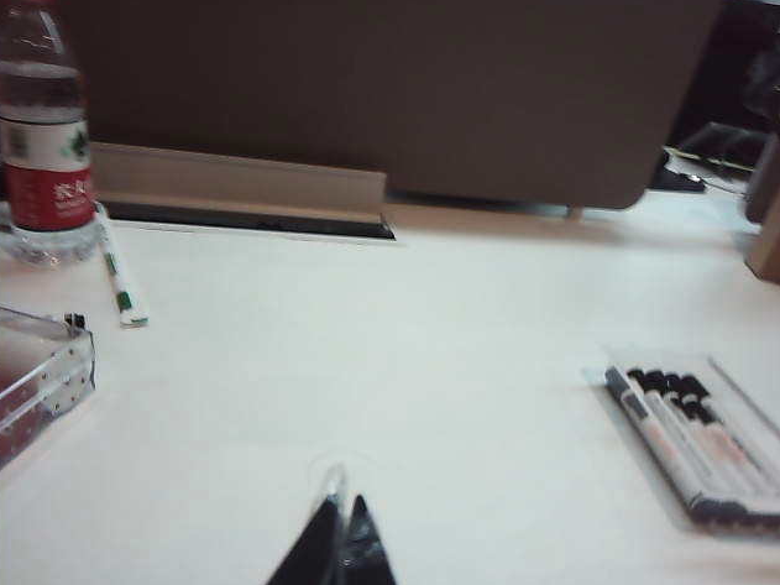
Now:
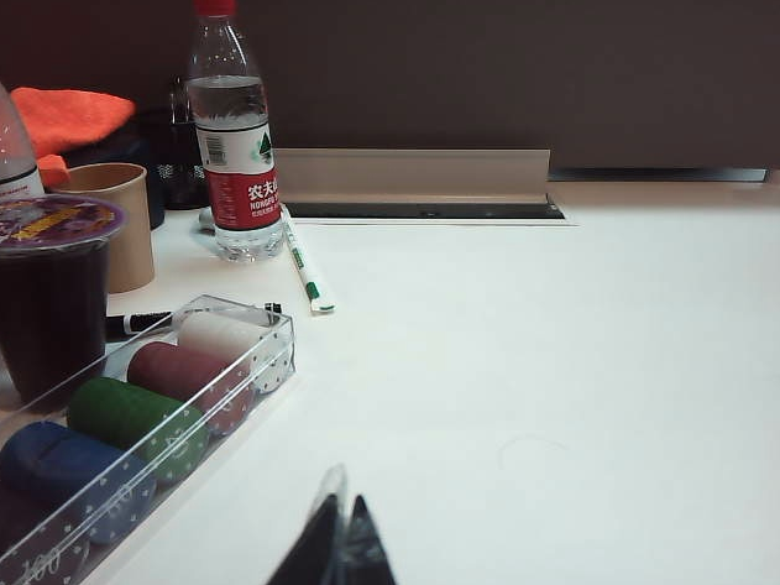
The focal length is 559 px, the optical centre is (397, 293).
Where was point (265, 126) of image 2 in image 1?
[79, 123]
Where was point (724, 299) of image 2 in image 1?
[520, 322]
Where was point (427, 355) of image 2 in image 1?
[244, 372]
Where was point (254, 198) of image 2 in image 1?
[60, 197]
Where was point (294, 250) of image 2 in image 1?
[107, 255]
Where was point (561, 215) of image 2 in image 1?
[392, 236]
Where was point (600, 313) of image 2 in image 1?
[414, 332]
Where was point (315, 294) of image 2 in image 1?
[127, 305]
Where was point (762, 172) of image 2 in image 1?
[563, 209]
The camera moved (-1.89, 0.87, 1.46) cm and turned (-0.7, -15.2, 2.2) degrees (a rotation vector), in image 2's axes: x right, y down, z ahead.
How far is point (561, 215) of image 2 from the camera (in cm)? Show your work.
Match in image 1: (392, 236)
Lens distortion: small
With the camera's turn undone = (392, 236) rotated by (0.7, 15.2, -2.2) degrees = (541, 224)
Disparity in x = 541 - 561 = -20 px
Pixels from centre = 541 - 397 = 144 px
Depth = (focal length * move right - pixels from centre * move ahead) / disparity = (559 * (-1.89) - 144 * 1.46) / (-20) = (-1056.51 - 210.24) / (-20) = -1266.75 / (-20) = 63.3 cm
